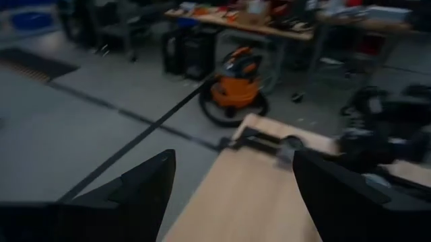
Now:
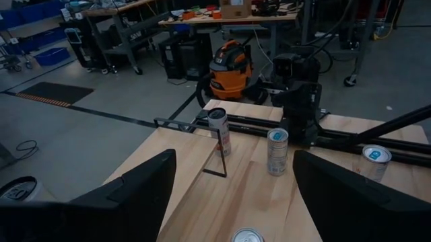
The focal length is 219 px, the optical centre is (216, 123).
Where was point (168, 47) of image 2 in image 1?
[171, 40]
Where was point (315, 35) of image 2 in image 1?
[321, 59]
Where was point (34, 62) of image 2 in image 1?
[5, 22]
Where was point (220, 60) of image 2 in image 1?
[230, 66]
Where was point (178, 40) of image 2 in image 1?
[181, 35]
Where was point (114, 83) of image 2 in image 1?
[102, 66]
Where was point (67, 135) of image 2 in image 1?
[42, 115]
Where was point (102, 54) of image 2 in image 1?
[95, 31]
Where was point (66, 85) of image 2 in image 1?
[45, 56]
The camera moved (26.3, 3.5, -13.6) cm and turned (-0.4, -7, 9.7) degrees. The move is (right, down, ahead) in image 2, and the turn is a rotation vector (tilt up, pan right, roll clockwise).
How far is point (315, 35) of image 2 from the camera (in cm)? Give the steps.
Same point in image 1: (321, 59)
Lens distortion: small
Without the rotation = (321, 59) rotated by (0.4, 7, -9.7) degrees = (343, 33)
Parallax in x = 343 - 315 = 28 px
Pixels from centre = 343 - 216 = 127 px
Depth = (focal length * move right - pixels from centre * move ahead) / parallax = (219 * 26.3 - 127 * (-13.6)) / 28 = (5759.7 - (-1727.2)) / 28 = 7486.9 / 28 = 267.4 cm
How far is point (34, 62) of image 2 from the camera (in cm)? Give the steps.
Same point in image 1: (5, 22)
Lens distortion: small
Without the rotation = (5, 22) rotated by (0.4, 7, -9.7) degrees = (39, 62)
Parallax in x = 39 - 34 = 5 px, too small to triangulate
Depth by eye ≈ 507.4 cm
